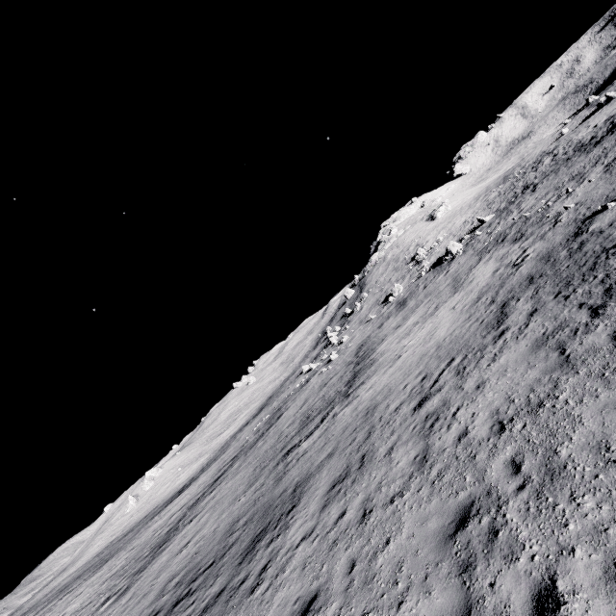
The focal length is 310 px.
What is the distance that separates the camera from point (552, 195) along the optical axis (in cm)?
2278

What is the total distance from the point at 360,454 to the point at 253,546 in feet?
17.1

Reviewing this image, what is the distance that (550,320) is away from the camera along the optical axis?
31.0 ft

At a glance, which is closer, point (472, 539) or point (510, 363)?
point (472, 539)

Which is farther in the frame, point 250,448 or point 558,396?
point 250,448

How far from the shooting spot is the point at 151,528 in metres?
32.2

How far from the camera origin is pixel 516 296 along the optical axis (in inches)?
522

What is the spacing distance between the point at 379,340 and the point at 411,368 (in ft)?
40.3

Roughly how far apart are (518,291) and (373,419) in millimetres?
8562

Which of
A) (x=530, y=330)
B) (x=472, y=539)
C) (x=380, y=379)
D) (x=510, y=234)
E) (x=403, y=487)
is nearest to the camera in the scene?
(x=472, y=539)

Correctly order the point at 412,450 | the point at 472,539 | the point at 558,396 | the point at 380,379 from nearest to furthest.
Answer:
the point at 472,539, the point at 558,396, the point at 412,450, the point at 380,379

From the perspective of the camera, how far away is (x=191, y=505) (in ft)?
89.6

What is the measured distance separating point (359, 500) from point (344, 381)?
15.2 metres

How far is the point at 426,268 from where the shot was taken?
43.5m

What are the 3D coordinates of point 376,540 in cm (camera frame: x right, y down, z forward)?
(154, 521, 690)

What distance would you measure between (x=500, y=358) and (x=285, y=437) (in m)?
17.1

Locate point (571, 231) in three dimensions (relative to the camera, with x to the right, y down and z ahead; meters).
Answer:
(12.67, -3.68, 14.82)

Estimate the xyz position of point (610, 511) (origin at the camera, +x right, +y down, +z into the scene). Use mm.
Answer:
(4039, 2716, 4109)

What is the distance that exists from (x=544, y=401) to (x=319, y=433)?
492 inches

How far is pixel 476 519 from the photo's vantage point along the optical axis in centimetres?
549

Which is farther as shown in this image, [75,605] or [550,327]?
[75,605]

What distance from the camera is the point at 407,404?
1187 centimetres

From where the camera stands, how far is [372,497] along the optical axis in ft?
27.5
